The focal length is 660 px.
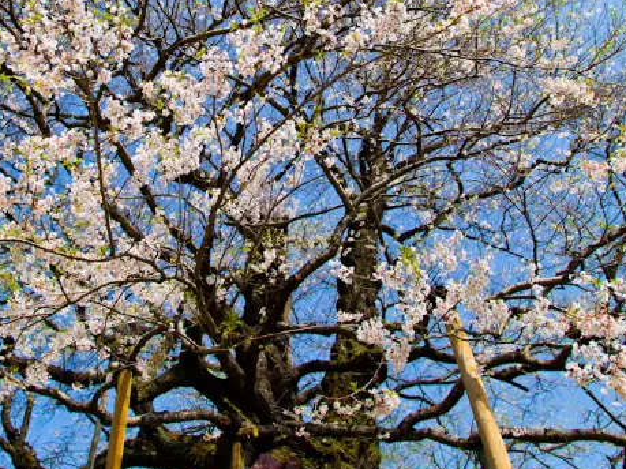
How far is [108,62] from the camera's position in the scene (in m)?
3.43

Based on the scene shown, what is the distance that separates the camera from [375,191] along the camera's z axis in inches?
188

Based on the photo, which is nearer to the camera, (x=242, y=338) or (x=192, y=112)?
(x=192, y=112)

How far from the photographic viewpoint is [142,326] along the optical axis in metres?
4.71

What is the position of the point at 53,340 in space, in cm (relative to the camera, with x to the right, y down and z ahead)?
(-187, 76, 472)

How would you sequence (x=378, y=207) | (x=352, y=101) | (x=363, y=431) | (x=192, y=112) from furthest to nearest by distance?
(x=378, y=207)
(x=352, y=101)
(x=363, y=431)
(x=192, y=112)

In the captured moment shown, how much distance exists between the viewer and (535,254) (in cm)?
539

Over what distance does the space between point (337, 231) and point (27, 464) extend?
10.3 feet

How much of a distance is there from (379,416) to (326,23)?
2.58 m

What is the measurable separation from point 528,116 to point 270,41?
2.54 metres

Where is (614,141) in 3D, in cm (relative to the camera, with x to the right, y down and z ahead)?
(222, -69, 492)

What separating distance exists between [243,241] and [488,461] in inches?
96.0

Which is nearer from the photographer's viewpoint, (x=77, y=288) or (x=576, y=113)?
(x=77, y=288)

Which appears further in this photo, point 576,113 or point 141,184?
point 576,113

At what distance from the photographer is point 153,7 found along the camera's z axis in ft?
16.8

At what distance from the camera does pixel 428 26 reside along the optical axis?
442 centimetres

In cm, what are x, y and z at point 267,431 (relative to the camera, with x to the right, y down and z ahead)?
(-32, 139, 468)

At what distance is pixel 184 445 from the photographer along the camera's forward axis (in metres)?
5.37

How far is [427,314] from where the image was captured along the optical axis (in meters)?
4.27

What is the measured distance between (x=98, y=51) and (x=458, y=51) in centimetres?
227

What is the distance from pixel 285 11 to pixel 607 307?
267cm

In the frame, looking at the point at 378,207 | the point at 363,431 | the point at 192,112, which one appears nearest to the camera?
the point at 192,112

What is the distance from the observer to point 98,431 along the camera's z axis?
139 inches
